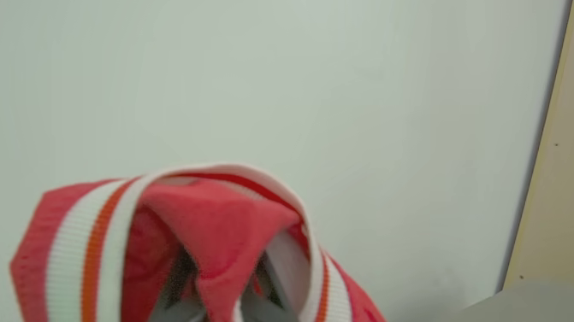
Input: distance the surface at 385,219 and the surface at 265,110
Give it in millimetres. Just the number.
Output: 499
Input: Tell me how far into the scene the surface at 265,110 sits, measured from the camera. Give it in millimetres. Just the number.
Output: 778
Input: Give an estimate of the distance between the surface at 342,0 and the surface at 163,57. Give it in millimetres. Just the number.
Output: 413
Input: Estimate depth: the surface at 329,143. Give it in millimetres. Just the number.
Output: 914
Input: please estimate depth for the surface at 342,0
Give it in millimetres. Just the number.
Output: 877
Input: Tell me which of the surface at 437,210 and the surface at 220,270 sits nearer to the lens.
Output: surface at 220,270
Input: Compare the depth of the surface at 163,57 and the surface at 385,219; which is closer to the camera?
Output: surface at 163,57
